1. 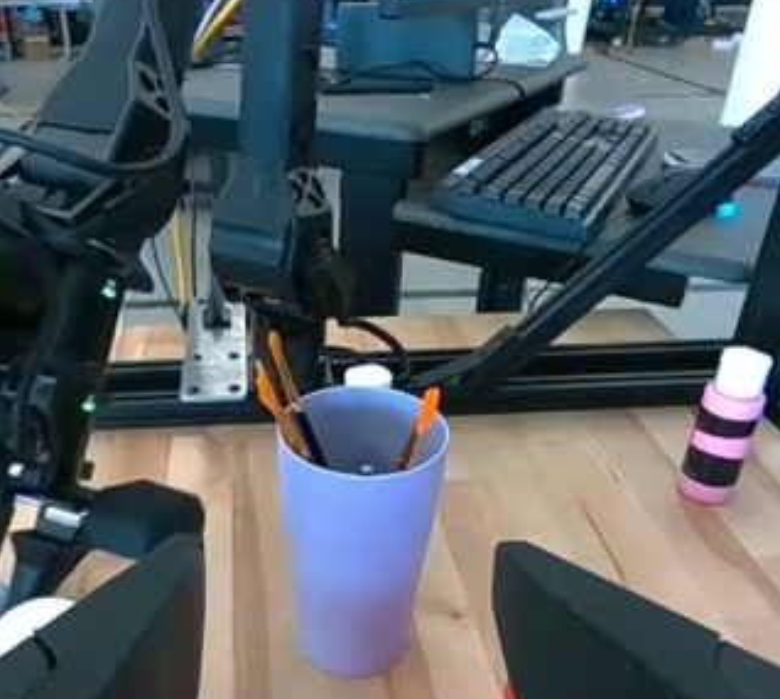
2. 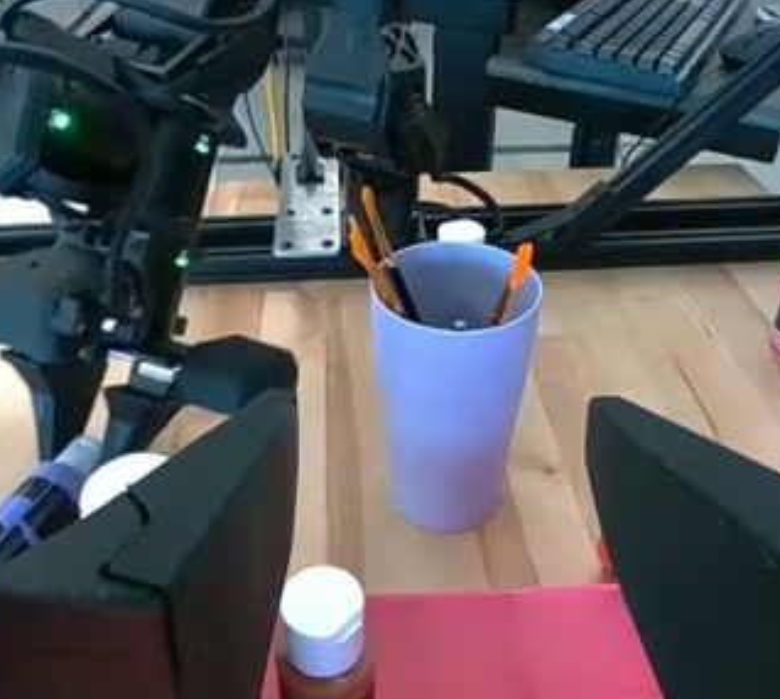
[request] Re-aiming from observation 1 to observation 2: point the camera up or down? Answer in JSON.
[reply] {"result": "down"}
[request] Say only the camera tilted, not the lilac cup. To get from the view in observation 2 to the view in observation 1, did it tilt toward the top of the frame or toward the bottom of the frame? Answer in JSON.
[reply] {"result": "toward the top of the frame"}
